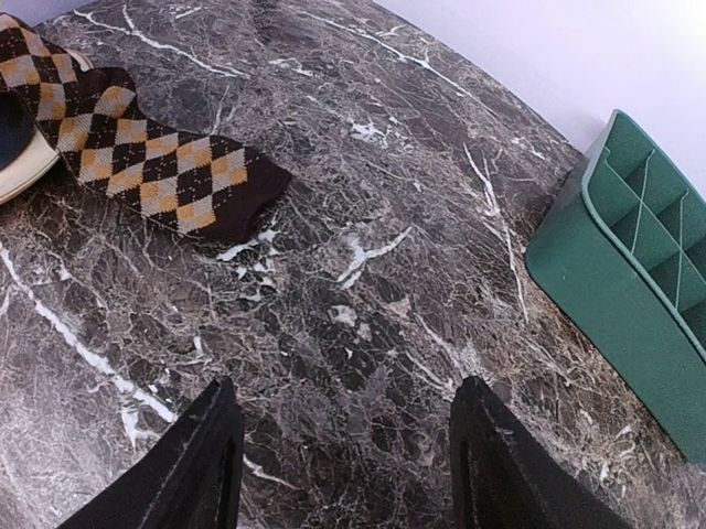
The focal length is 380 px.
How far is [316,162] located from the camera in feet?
0.865

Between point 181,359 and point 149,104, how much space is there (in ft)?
0.679

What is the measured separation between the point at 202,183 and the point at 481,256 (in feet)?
0.649

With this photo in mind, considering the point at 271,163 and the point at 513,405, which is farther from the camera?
the point at 271,163

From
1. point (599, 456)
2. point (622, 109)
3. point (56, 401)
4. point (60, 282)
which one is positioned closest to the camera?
point (56, 401)

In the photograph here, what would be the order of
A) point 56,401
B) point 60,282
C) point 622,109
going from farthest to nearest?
1. point 622,109
2. point 60,282
3. point 56,401

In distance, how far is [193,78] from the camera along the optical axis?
0.281m

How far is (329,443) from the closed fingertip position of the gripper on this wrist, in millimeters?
114

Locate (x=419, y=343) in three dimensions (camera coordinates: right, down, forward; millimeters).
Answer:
(46, 46, 216)

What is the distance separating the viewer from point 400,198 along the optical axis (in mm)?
267

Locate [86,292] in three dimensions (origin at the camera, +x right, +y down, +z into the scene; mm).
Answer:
(-144, 15, 180)

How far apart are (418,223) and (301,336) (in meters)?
0.117

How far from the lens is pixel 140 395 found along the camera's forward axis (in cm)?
16.4

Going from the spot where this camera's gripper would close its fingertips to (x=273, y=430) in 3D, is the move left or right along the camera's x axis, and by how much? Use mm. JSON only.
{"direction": "left", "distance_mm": 36}

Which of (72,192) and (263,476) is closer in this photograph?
(263,476)

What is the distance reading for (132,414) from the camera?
0.158m

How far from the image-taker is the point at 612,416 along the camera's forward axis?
22.3cm

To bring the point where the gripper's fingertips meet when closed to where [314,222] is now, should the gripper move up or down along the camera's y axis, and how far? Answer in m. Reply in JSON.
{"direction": "up", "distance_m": 0.058}

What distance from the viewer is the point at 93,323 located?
6.83 inches

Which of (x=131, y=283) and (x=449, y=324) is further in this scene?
(x=449, y=324)

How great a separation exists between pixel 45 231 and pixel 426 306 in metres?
0.247

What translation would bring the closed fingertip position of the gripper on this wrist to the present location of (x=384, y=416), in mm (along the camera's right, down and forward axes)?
(21, 50, 110)

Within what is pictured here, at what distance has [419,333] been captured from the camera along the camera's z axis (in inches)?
8.62

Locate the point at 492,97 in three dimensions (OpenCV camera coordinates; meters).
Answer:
(0.173, -0.193, 0.382)

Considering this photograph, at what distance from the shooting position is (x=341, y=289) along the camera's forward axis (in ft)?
0.725

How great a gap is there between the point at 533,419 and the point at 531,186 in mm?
211

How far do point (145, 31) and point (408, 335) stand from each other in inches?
15.23
